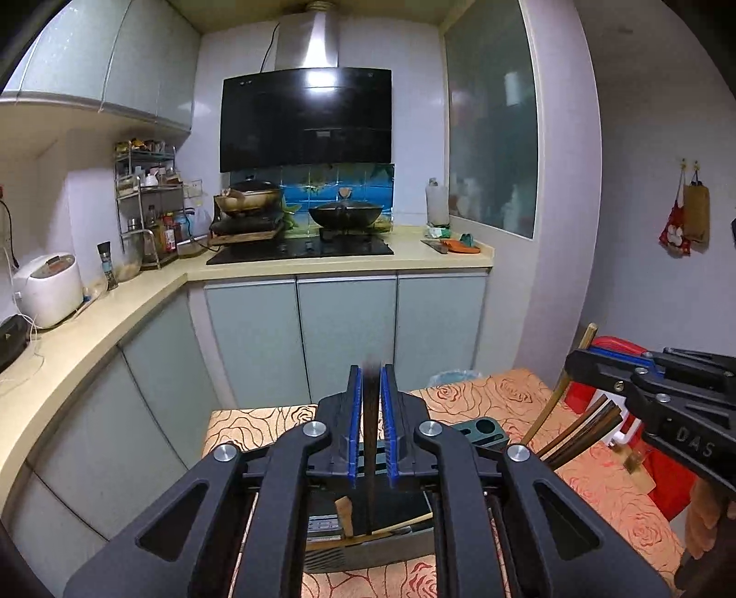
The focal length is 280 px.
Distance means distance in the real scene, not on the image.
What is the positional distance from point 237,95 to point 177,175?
50.2 cm

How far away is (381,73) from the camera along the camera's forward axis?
41.01 inches

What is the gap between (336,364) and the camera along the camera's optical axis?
3.736ft

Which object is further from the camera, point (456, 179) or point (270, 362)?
point (456, 179)

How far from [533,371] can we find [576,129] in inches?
35.64

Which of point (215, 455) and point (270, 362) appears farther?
point (270, 362)

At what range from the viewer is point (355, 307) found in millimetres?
1046

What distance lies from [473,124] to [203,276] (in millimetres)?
1298

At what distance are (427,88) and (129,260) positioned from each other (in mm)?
1686

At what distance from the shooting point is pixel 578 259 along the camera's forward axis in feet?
2.569

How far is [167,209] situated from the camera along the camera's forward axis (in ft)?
3.557

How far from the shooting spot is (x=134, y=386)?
55.1 cm

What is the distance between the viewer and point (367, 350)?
1.130 m

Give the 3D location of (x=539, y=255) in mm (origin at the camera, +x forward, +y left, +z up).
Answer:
(759, -535, 156)

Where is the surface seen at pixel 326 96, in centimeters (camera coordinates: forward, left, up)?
(106.7, 19.2, 98.5)

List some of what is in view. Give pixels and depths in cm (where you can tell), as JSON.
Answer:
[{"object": "grey-green utensil holder", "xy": [479, 430], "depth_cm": 23.2}, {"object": "wooden utensil", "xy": [345, 515], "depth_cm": 13.1}, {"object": "rose-patterned table", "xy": [598, 479]}]

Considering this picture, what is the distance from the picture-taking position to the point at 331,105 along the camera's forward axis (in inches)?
42.90

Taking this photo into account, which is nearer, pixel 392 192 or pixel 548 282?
pixel 548 282
